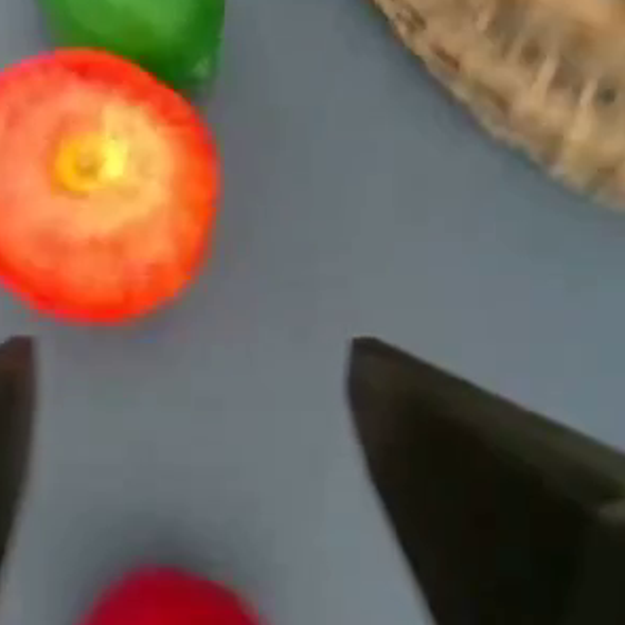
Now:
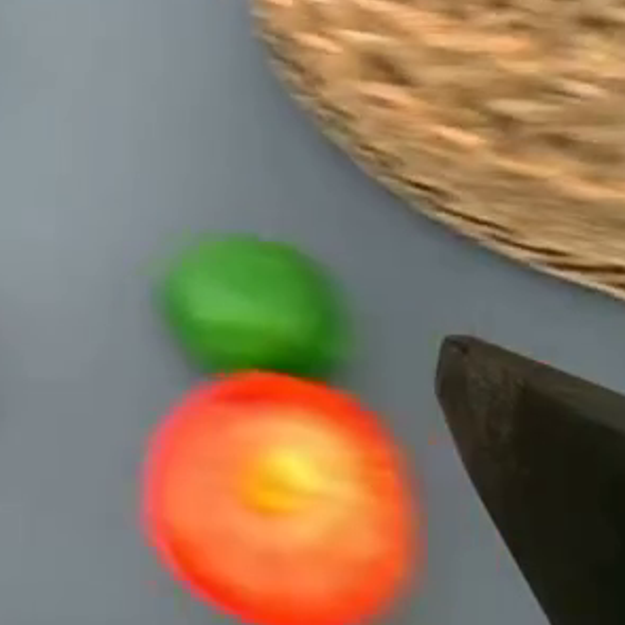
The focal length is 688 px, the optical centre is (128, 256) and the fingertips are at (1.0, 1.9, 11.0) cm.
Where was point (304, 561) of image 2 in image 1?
[87, 249]
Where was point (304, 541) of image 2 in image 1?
[94, 228]
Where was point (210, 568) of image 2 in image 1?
out of view
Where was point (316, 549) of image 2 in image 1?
[104, 240]
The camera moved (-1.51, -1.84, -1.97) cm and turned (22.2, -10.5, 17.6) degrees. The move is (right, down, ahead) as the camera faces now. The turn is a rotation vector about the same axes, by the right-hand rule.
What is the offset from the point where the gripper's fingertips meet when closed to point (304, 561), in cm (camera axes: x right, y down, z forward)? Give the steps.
Same point in image 1: (87, 249)
Lens distortion: small
Corrected for the turn = (87, 249) rotated by (-22.2, 10.5, -17.6) degrees = (258, 519)
Shift in x = 258 - 304 = -46 px
Pixels from centre = 258 - 128 = 130 px
Depth = (focal length * move right - pixels from centre * move ahead) / shift = (688 * (-1.51) - 130 * (-1.97)) / (-46) = (-1038.88 - (-256.1)) / (-46) = -782.78 / (-46) = 17.0 cm
Right of the camera = (x - centre x) * depth / focal length = (304 - 128) * 17.0 / 688 = 4.3 cm
Down from the camera = (y - centre y) * depth / focal length = (561 - 256) * 17.0 / 688 = 7.5 cm
From the fingertips = (right, down, depth) - fingertips = (4.3, 7.5, 17.0) - (1.0, 1.9, 11.0) = (3.3, 5.6, 6.0) cm
If I closed now, would that point be between the fingertips? no
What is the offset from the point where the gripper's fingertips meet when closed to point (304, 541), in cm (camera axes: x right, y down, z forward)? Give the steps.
Same point in image 1: (94, 228)
Lens distortion: small
Corrected for the turn = (94, 228) rotated by (-22.2, 10.5, -17.6) degrees = (258, 494)
Shift in y = 494 - 541 = -47 px
Pixels from centre = 494 - 256 = 238 px
Depth = (focal length * move down - pixels from centre * move ahead) / shift = (688 * (-1.84) - 238 * (-1.97)) / (-47) = (-1265.92 - (-468.86)) / (-47) = -797.06 / (-47) = 17.0 cm
Right of the camera = (x - centre x) * depth / focal length = (304 - 128) * 17.0 / 688 = 4.3 cm
Down from the camera = (y - centre y) * depth / focal length = (541 - 256) * 17.0 / 688 = 7.0 cm
From the fingertips = (right, down, depth) - fingertips = (4.3, 7.0, 17.0) - (1.0, 1.9, 11.0) = (3.3, 5.1, 6.0) cm
If I closed now, would that point be between the fingertips? no
